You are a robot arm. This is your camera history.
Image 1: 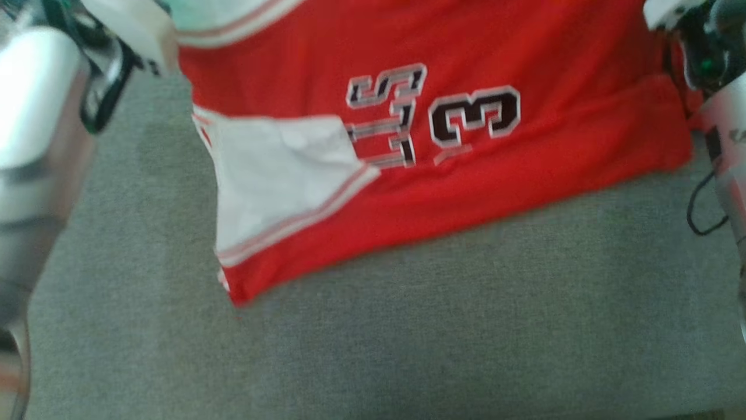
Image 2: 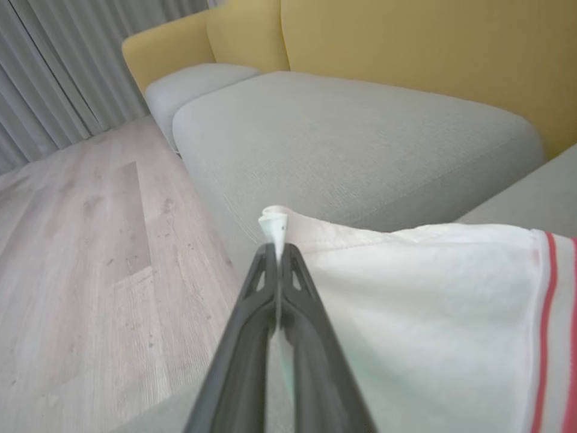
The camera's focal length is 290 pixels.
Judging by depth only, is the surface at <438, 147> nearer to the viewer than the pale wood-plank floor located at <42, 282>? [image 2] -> Yes
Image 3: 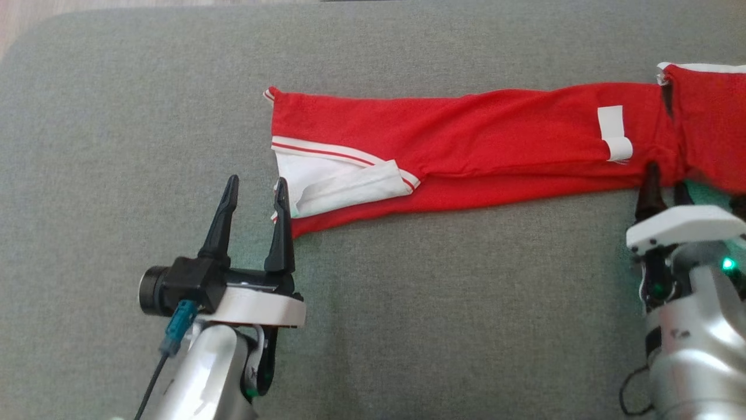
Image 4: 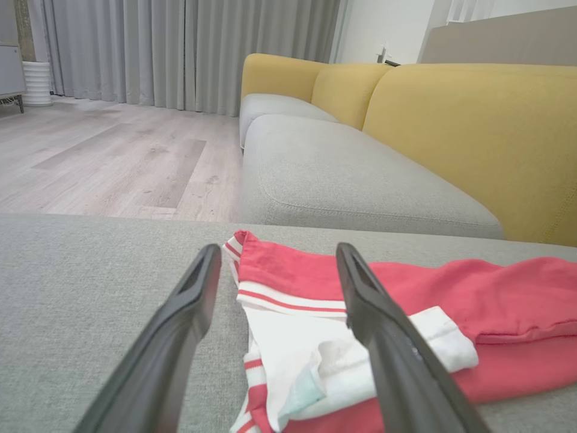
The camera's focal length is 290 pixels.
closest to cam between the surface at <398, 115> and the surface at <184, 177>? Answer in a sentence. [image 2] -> Between the surface at <398, 115> and the surface at <184, 177>, the lens is nearest to the surface at <398, 115>.
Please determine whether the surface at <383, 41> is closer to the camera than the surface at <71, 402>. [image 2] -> No
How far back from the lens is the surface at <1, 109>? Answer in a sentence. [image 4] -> The camera is separated from the surface at <1, 109> by 217.4 cm.
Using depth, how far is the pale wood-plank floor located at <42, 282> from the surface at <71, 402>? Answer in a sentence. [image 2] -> Measured in 3D, the distance from the pale wood-plank floor located at <42, 282> to the surface at <71, 402> is 61.5 cm.
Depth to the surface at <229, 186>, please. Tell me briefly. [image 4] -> The surface at <229, 186> is at a depth of 147.0 cm.
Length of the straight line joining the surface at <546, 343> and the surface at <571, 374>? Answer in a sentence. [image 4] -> From the surface at <546, 343> to the surface at <571, 374> it is 2.6 cm.
